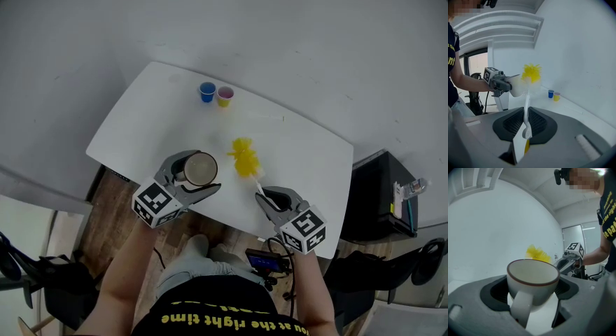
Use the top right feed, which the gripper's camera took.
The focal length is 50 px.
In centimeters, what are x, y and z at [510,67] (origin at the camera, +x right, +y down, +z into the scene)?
(-45.5, -35.4, 97.8)

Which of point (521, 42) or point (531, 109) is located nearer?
point (531, 109)

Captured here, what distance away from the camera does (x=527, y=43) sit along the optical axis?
967 millimetres

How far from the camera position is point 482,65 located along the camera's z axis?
0.90m

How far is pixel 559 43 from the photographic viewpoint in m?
0.47

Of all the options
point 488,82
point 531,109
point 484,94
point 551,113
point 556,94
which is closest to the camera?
point 551,113

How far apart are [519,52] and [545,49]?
0.57 m

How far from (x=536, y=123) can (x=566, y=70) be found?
0.59 metres

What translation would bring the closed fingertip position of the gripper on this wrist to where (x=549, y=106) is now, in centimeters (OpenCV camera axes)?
(17.5, 15.5, 31.2)

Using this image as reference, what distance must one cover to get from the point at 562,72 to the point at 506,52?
109.3 centimetres

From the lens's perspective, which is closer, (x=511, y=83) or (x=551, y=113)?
(x=551, y=113)

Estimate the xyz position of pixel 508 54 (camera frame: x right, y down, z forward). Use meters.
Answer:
(-0.491, -0.631, 0.887)

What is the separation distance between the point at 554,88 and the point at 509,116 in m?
0.72

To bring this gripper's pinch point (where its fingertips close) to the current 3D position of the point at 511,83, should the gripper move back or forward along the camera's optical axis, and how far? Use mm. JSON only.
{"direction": "forward", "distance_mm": 76}

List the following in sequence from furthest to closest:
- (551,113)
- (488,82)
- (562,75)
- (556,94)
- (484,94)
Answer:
(484,94) > (562,75) > (556,94) > (488,82) > (551,113)

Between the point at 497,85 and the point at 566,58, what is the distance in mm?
648

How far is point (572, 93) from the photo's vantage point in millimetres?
440

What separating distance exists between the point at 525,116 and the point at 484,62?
1.60 m

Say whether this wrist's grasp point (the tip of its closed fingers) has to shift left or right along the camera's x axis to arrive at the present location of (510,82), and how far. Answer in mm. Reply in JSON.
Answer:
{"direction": "left", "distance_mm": 66}

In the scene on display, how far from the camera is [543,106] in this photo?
0.43m

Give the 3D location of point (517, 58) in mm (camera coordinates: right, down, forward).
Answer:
(-315, -570, 981)

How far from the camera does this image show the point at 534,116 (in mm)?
84

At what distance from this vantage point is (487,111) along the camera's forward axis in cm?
94.2

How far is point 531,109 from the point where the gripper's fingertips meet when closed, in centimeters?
2.1

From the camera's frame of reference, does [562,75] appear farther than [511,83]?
Yes

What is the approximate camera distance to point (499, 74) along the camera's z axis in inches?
8.86

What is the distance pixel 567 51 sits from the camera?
1.356ft
